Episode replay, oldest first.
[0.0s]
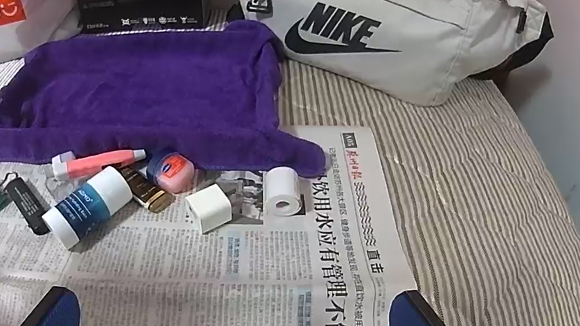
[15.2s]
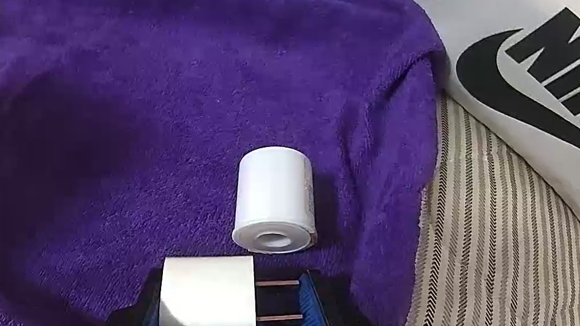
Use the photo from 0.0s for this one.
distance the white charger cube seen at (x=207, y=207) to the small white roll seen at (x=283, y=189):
62 mm.
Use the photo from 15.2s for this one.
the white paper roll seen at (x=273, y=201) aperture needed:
27 mm.
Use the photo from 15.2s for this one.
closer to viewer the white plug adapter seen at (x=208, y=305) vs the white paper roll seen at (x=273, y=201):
The white plug adapter.
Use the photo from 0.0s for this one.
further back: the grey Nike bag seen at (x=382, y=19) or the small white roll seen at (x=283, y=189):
The grey Nike bag.
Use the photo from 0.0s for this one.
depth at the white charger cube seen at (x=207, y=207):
281 mm.
